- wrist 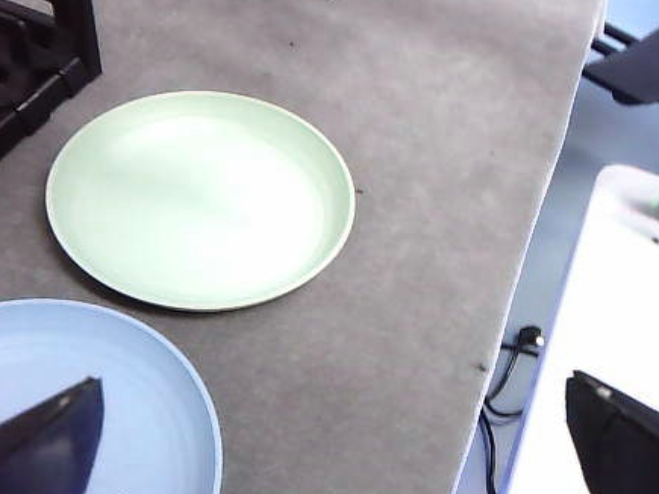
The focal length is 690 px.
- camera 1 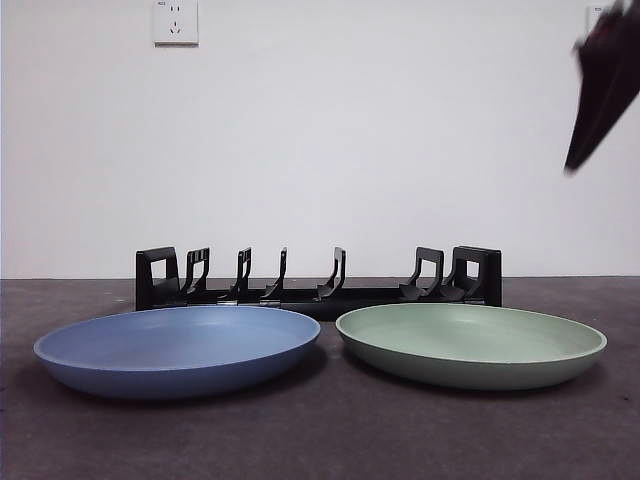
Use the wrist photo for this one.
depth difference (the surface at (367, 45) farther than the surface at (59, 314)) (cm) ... 24.5
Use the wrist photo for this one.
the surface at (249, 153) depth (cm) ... 51.8
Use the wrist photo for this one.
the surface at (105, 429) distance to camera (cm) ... 36.4
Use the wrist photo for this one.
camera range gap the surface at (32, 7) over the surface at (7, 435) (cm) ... 46.3
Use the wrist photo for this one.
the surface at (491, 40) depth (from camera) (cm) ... 66.4
